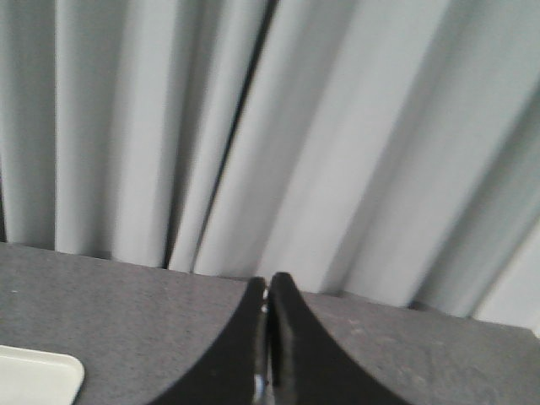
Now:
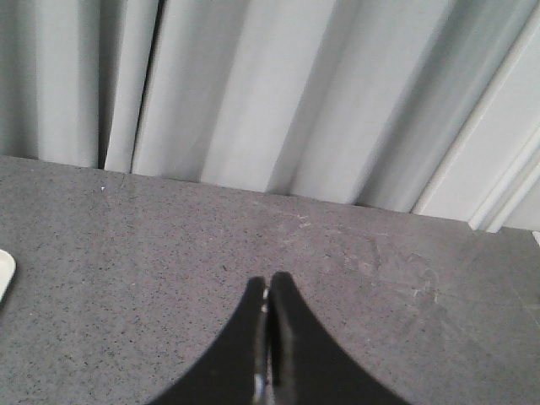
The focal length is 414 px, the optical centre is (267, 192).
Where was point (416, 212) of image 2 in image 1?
[475, 317]
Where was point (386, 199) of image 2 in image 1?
[442, 304]
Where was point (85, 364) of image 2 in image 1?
out of view
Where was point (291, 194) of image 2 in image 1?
[343, 295]
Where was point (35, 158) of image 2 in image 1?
[110, 259]
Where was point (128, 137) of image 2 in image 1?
[190, 242]
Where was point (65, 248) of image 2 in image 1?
[129, 354]
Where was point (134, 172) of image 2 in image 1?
[195, 272]
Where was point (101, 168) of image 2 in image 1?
[166, 268]
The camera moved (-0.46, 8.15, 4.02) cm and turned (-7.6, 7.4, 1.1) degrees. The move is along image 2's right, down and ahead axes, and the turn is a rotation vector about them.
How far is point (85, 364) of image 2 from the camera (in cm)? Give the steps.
Same point in image 1: out of view, so can't triangulate
Estimated depth: about 43.8 cm
